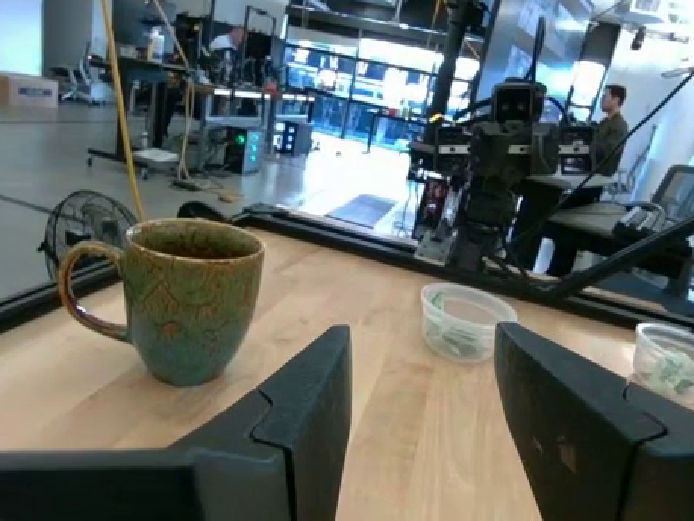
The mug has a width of 0.145 m.
